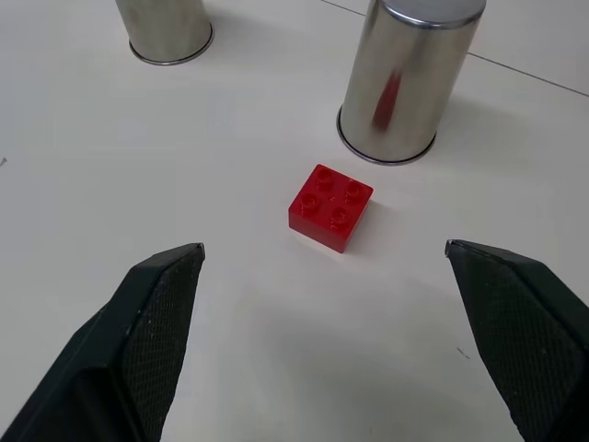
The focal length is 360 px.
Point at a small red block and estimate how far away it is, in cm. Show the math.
Position in the image: (331, 208)
Endpoints: (312, 239), (344, 175)
Apparent size = √((344 - 312)² + (239 - 175)²) = 72 px
Physical size ≈ 3.6 cm
Distance = focal length · physical size / apparent size = 360 · 3.6 / 72 = 18.0 cm
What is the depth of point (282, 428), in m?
0.146
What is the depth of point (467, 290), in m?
0.091
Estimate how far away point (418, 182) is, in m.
0.210
